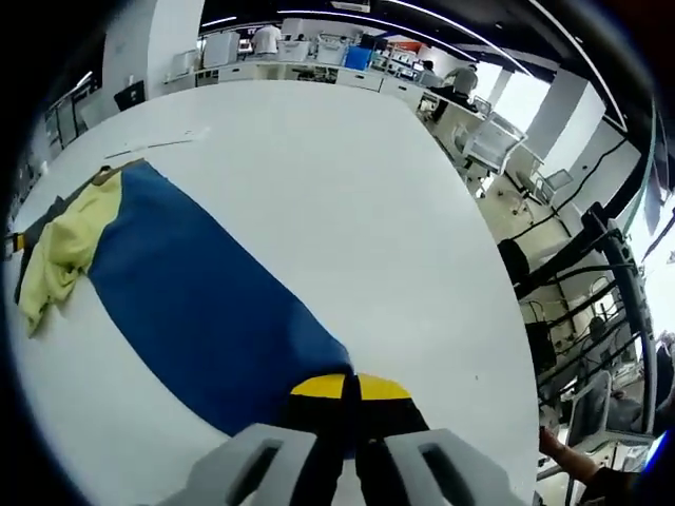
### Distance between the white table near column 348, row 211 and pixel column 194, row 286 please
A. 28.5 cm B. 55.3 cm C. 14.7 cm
C. 14.7 cm

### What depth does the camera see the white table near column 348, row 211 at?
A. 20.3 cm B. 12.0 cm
A. 20.3 cm

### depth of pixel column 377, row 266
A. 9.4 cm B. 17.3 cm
B. 17.3 cm

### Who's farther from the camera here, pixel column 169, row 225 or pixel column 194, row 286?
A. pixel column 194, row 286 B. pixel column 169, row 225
B. pixel column 169, row 225

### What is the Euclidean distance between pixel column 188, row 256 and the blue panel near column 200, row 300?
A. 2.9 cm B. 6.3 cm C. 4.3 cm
C. 4.3 cm

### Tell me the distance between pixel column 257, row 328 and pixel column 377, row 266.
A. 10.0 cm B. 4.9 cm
A. 10.0 cm

